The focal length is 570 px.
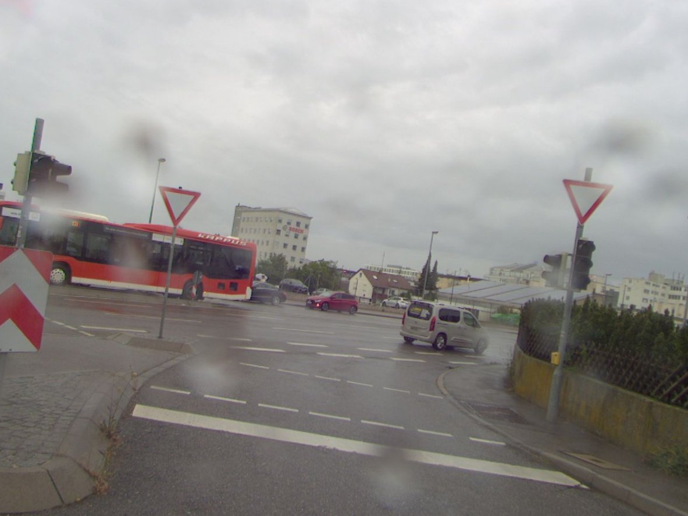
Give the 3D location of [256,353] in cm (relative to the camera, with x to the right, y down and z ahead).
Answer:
(-199, 208, 1277)

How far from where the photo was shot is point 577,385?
10237 millimetres

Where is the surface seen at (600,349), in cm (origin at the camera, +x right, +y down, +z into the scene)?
(452, 158, 1034)

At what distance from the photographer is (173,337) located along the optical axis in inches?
449

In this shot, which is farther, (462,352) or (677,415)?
(462,352)

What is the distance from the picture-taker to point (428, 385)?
12773mm

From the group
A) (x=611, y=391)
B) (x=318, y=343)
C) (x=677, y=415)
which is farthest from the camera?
(x=318, y=343)

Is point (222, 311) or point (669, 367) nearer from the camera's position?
point (669, 367)

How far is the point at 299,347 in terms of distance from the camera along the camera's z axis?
15.9 metres

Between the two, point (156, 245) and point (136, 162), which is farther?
point (156, 245)

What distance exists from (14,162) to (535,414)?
380 inches

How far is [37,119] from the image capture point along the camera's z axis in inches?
320

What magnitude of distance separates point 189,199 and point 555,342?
772 centimetres

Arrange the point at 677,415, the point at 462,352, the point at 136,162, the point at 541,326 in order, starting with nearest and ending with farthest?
the point at 677,415 → the point at 136,162 → the point at 541,326 → the point at 462,352

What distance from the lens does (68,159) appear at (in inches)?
166

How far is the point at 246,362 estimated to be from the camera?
36.8 feet

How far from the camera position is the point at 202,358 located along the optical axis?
34.9 feet

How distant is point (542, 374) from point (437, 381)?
2.70 meters

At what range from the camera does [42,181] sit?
26.2ft

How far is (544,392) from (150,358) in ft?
25.2

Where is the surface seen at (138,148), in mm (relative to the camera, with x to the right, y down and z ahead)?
(-3961, -2014, 10925)

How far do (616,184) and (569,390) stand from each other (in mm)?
3583

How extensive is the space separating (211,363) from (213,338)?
13.5 feet
